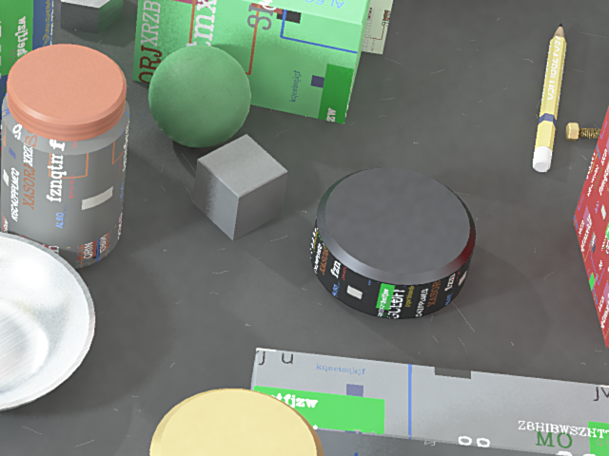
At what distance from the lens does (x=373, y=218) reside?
1041 millimetres

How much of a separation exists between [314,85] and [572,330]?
204mm

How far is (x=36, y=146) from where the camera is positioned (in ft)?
3.180

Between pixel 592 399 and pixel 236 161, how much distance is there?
0.231 m

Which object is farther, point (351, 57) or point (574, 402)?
point (351, 57)

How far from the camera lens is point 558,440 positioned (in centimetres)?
95.0

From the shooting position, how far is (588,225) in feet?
3.537

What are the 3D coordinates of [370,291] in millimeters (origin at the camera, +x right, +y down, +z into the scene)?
(34, 33, 1024)

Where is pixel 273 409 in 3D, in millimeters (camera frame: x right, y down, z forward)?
(-13, 78, 850)

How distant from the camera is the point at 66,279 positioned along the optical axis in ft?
3.293

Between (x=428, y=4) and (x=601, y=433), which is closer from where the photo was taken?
(x=601, y=433)

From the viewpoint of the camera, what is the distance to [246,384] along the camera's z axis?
100.0 centimetres

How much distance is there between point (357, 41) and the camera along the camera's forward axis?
3.586ft

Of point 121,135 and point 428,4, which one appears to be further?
point 428,4

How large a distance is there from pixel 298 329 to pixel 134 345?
0.086 meters

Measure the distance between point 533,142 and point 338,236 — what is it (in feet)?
0.570

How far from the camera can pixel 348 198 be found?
1.049m
